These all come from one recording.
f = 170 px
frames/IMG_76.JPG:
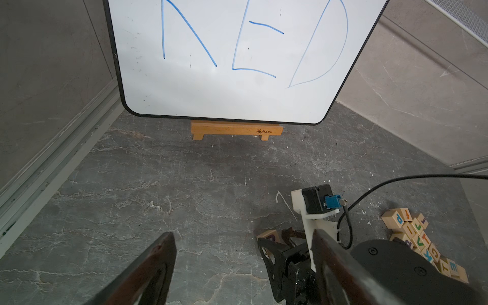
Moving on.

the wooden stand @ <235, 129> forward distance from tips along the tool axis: 24.4 centimeters.
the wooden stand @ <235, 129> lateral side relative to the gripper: Left.
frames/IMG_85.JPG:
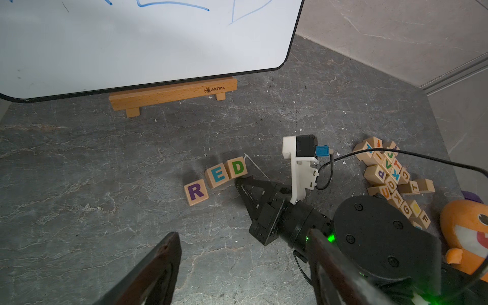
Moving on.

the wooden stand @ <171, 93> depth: 25.6 centimeters.
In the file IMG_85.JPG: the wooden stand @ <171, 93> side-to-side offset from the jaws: Left: 10.8 centimeters.
